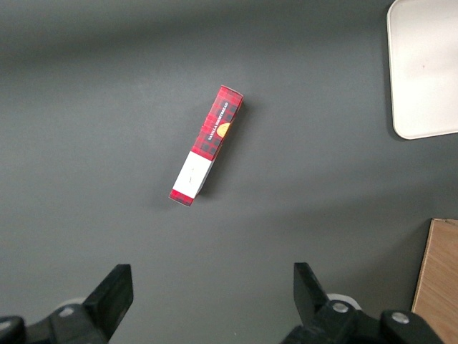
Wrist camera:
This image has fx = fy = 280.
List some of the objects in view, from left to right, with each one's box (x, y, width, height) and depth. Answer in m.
- red plaid box: [170, 86, 73, 120]; 0.462 m
- white tray: [387, 0, 71, 139]; 0.499 m

